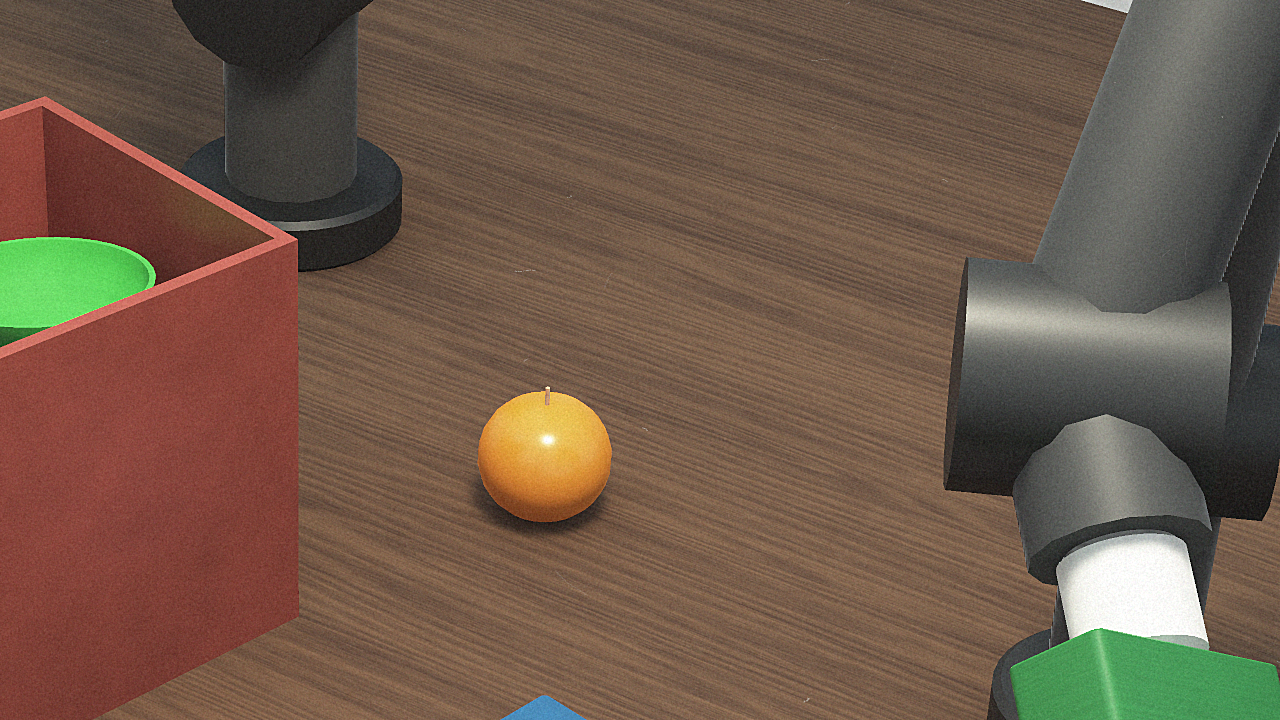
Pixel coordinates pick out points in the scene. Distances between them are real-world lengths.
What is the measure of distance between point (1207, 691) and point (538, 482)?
0.57m

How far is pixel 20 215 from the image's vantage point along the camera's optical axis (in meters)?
1.60

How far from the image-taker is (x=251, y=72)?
6.084 feet

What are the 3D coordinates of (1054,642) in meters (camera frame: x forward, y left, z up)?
(1.485, -0.199, -0.136)

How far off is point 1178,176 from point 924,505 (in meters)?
0.57

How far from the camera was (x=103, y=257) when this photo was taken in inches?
60.38

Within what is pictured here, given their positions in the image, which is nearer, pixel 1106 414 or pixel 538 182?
pixel 1106 414

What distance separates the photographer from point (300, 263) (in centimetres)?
188.3

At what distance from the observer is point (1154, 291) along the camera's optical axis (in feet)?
3.79

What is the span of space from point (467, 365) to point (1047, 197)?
44.6cm

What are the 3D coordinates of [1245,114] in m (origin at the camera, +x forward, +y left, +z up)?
(1.157, -0.227, 0.092)

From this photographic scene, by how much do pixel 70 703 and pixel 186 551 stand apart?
0.09 metres

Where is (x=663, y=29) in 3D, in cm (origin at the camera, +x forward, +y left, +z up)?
(222.6, -1.7, 23.8)

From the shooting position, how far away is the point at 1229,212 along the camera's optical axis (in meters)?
1.17

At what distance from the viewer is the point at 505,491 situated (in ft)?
5.38

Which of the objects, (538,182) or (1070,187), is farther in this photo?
(538,182)

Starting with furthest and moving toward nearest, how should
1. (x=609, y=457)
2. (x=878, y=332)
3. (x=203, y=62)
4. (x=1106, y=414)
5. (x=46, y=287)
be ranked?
(x=203, y=62) > (x=878, y=332) > (x=609, y=457) > (x=46, y=287) > (x=1106, y=414)

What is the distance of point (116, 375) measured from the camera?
1.42 meters

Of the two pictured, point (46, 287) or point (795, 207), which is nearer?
point (46, 287)

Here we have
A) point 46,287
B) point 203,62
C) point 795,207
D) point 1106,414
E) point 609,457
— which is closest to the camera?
point 1106,414

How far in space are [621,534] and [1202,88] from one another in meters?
0.59

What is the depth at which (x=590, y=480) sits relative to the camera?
5.385ft

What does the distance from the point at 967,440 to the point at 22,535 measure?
19.05 inches
